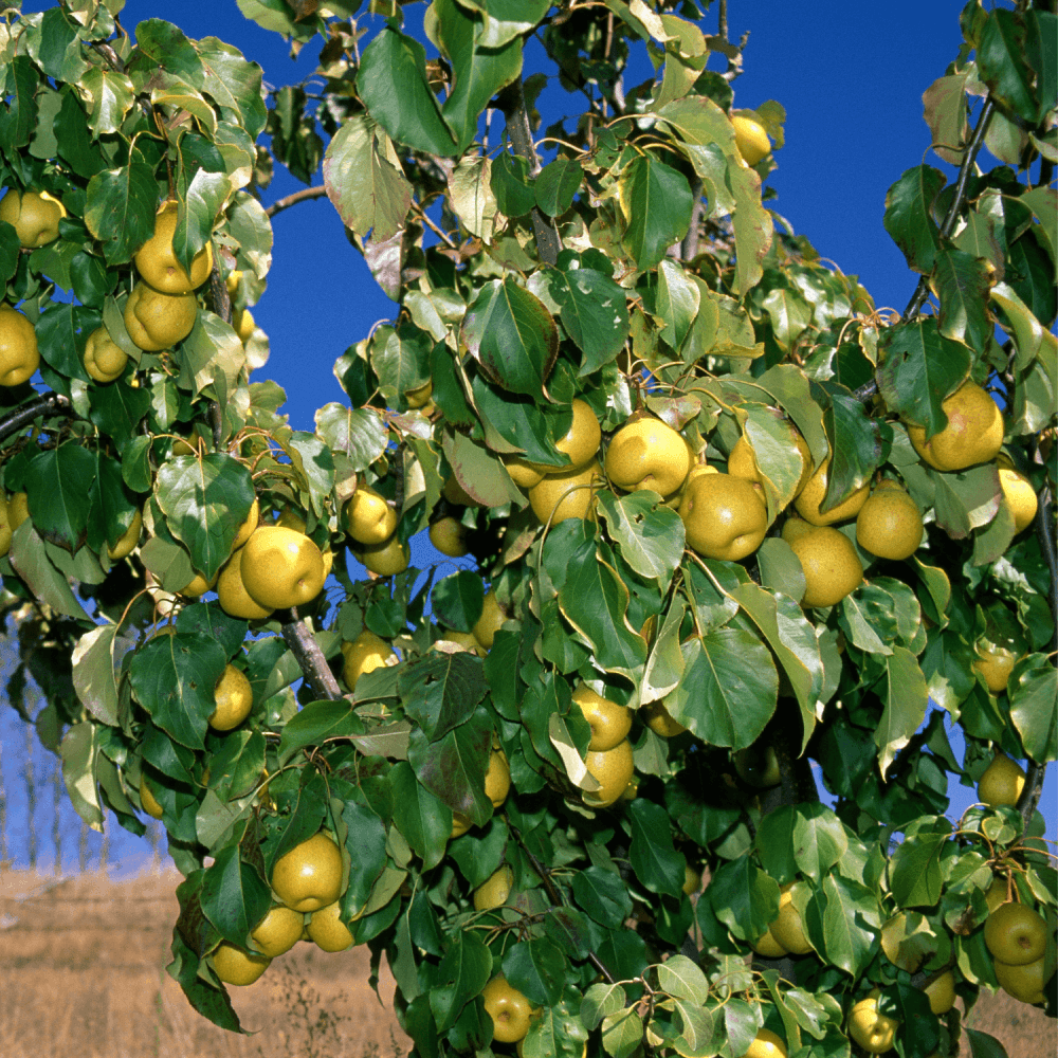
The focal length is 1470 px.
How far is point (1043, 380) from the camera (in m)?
1.249
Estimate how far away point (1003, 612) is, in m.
1.560
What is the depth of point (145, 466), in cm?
138.8
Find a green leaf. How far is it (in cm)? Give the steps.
Pixel: (403, 93)
Edges: (375, 38), (442, 157)
Size in pixels = sqrt((442 - 375)**2 + (157 - 38)**2) = 137 px
Actual size ~ 9.8 cm
Depth = focal length * actual size / size in pixels = 1470 * 9.8 / 137 = 105.2 cm
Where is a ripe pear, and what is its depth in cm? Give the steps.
Pixel: (962, 431)
Edges: (928, 462), (995, 401)
Size in pixels = sqrt((995 - 928)**2 + (462 - 401)**2) = 91 px
Actual size ~ 7.7 cm
Depth = focal length * actual size / size in pixels = 1470 * 7.7 / 91 = 124.4 cm
